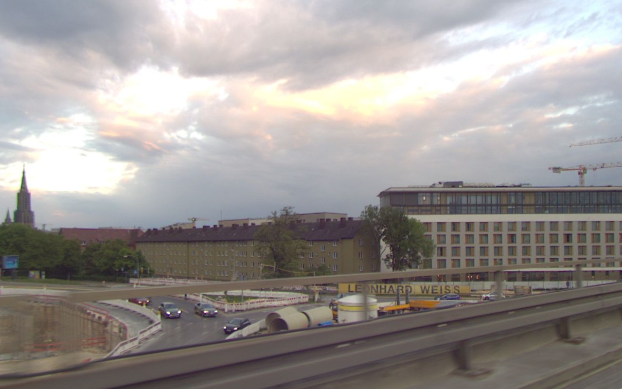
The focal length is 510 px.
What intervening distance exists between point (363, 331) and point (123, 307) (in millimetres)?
50205

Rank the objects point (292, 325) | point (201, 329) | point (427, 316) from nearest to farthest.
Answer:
point (292, 325), point (201, 329), point (427, 316)

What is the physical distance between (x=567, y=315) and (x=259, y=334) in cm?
4875

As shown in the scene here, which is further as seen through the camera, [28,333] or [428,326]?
[28,333]

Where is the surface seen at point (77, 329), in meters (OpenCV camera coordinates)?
(-31.47, 17.48, 66.25)

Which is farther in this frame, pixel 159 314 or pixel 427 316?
pixel 427 316

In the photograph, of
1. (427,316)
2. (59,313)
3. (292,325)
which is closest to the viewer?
(292,325)

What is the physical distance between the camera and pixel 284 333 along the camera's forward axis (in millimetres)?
46739

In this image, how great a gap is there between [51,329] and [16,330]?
471 centimetres

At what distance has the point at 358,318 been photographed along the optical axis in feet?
97.3

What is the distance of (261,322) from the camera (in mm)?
55777

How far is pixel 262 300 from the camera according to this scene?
72301mm

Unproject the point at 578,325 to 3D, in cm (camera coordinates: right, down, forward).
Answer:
(363, 173, 706)

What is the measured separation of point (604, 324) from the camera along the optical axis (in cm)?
766

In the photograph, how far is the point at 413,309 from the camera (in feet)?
240

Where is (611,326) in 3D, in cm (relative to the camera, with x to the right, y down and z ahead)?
(438, 186, 757)

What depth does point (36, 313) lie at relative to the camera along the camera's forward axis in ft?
243

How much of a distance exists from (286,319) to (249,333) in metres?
4.56

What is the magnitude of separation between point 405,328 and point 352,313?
3005 cm

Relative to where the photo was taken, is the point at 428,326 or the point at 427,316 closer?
the point at 428,326

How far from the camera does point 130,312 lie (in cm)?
6655

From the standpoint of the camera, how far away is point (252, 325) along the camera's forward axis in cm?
5318

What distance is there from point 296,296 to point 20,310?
4075 cm
